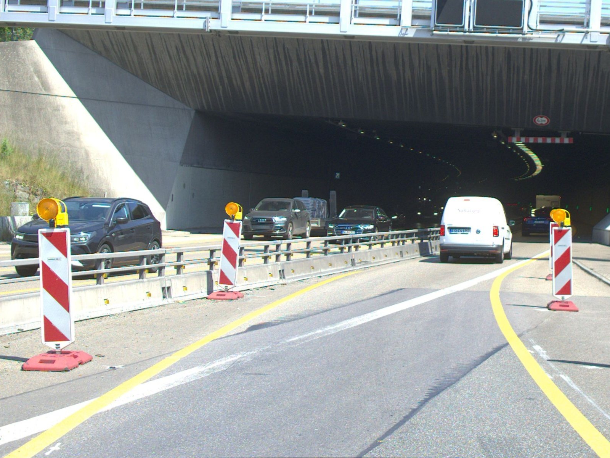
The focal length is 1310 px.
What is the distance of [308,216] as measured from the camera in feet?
178

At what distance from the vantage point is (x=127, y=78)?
2398 inches

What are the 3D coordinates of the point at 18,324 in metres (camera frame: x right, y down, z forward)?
(-3.24, 1.07, 14.79)

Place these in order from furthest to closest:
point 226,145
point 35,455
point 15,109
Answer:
1. point 226,145
2. point 15,109
3. point 35,455

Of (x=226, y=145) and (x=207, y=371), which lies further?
(x=226, y=145)

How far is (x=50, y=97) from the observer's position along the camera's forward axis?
57804 mm

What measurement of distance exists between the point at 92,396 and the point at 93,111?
49915mm

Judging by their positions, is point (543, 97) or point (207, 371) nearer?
point (207, 371)

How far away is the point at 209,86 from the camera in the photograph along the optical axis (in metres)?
62.0

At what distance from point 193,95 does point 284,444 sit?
181 feet

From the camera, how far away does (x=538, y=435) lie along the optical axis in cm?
889

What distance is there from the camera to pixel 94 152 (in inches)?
2295

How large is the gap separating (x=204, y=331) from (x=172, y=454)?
752 cm

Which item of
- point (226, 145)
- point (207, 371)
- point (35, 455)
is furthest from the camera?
point (226, 145)

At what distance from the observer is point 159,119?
6123 centimetres

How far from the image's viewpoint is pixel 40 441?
8.17 metres

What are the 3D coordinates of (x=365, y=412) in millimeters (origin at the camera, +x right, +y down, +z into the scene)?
(448, 1355, 9757)

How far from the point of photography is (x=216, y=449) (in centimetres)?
822

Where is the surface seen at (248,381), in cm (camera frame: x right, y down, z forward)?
(-49, 130, 1128)

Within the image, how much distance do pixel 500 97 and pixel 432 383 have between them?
48835 mm

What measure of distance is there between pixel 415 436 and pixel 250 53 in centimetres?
5161

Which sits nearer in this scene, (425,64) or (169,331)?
(169,331)

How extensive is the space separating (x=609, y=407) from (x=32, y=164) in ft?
152
